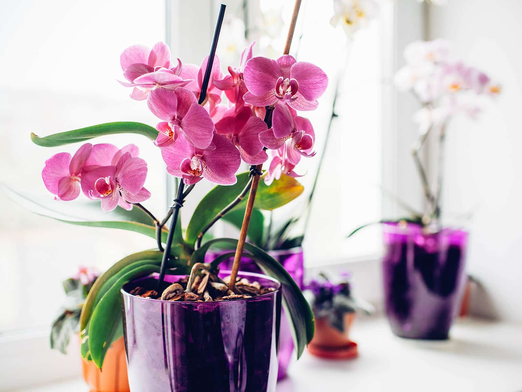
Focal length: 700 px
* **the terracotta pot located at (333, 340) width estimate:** 6.9 cm
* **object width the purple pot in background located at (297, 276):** 13.0 cm
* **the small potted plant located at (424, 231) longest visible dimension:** 47.1 cm
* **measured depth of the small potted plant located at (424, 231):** 111.7 cm
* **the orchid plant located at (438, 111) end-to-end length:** 31.1 cm
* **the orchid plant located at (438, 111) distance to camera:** 118.6 cm
